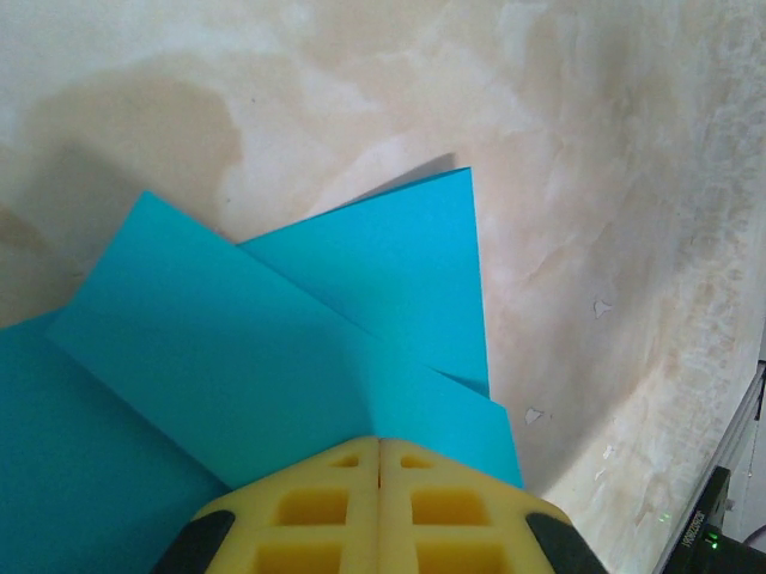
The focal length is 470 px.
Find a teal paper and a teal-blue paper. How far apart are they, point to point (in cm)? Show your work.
Teal paper: pixel (389, 260), depth ≈ 8.5 cm
Teal-blue paper: pixel (251, 373), depth ≈ 6.9 cm
Difference across the image ≈ 2.7 cm
Depth difference = 8.5 - 6.9 = 1.6 cm
Straight-line distance = sqrt(difference across the image^2 + depth difference^2) = sqrt(2.7^2 + 1.6^2) = 3.1 cm
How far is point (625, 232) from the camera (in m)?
0.174
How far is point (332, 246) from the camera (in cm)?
7.8
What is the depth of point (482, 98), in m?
0.103
